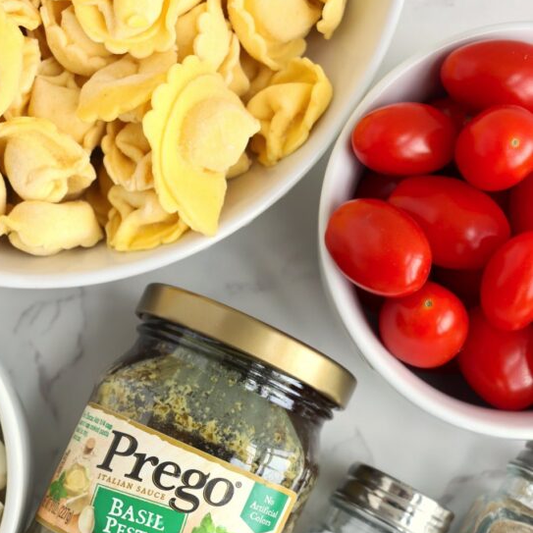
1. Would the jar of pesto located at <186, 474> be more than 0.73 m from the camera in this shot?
no
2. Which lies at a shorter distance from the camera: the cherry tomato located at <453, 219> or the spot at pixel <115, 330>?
Between the cherry tomato located at <453, 219> and the spot at pixel <115, 330>, the one that comes first in depth is the cherry tomato located at <453, 219>.
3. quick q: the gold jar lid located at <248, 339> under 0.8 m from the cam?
yes
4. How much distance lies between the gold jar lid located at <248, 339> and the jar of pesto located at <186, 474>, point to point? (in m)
The distance from the gold jar lid located at <248, 339> to the jar of pesto located at <186, 474> is 0.042 m.
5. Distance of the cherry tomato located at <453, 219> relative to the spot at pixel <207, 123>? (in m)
The Euclidean distance from the spot at pixel <207, 123> to the cherry tomato located at <453, 219> measures 0.072 m.
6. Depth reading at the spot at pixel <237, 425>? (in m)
Seen from the camera, the spot at pixel <237, 425> lies at a depth of 0.382 m.
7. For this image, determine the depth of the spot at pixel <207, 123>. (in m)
Along the camera's viewing axis, the spot at pixel <207, 123> is 0.374 m out.
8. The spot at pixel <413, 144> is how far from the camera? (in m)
The z-distance from the camera to the spot at pixel <413, 144> is 0.376 m.
